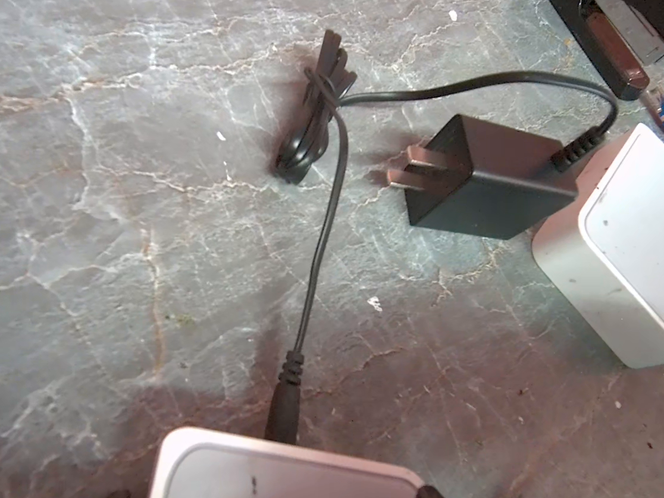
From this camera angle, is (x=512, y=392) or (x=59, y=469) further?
(x=512, y=392)

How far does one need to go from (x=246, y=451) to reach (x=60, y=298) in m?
0.065

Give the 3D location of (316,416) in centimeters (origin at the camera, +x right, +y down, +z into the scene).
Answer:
(-0.5, 4.8, 12.0)

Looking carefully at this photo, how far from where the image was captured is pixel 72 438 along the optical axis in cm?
8.9

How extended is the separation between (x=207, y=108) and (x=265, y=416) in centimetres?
10.5

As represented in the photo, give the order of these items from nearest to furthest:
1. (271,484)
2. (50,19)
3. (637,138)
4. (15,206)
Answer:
(271,484), (15,206), (50,19), (637,138)

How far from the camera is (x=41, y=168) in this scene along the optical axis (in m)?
0.113

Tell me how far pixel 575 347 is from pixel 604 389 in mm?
18

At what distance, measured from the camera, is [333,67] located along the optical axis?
171mm

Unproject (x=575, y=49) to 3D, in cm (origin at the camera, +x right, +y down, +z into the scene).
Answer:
(15.2, -11.8, 29.6)

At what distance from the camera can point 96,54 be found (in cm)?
13.7

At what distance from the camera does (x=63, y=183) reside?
4.49 inches

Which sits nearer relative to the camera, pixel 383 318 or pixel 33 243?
pixel 33 243

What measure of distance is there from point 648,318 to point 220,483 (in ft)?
0.571

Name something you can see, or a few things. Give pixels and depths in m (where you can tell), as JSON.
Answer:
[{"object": "black adapter", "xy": [492, 182], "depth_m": 0.147}, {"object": "black power cord", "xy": [316, 251]}]

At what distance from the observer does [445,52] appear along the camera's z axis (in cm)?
23.1

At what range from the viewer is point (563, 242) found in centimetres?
18.3

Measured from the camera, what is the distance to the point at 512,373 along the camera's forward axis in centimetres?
16.1
